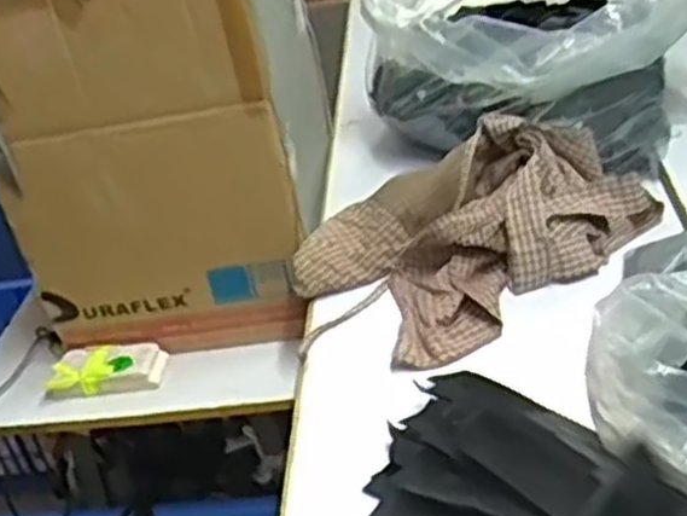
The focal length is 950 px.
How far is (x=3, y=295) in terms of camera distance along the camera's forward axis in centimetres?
161.7

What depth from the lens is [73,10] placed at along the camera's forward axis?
865 millimetres

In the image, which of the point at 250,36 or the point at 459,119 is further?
the point at 459,119

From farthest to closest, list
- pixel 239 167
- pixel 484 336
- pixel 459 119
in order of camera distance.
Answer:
pixel 459 119
pixel 239 167
pixel 484 336

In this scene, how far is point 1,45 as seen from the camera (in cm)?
89.2

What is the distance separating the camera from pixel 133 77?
909mm

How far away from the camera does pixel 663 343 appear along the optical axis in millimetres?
653

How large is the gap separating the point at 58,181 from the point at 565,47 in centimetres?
55.1

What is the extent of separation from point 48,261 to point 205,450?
665 millimetres

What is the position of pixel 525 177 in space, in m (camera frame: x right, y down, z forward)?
(0.178, -0.079, 0.928)

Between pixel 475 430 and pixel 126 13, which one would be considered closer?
pixel 475 430

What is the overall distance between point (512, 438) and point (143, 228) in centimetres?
50.5

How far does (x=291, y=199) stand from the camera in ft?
3.132

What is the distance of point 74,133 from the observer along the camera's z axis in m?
0.939

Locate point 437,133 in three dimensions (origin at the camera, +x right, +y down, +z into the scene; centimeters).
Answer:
(11.2, -14.7, 112.9)

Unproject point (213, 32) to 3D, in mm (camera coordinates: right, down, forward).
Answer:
(-119, -206, 877)

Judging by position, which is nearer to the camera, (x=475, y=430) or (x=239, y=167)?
(x=475, y=430)

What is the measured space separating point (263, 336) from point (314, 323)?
12.2 cm

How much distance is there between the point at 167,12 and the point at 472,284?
377mm

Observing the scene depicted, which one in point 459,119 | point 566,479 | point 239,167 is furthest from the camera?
point 459,119

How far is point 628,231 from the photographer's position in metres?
0.986

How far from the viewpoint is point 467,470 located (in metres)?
0.648

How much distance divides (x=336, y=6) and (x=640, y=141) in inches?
37.71
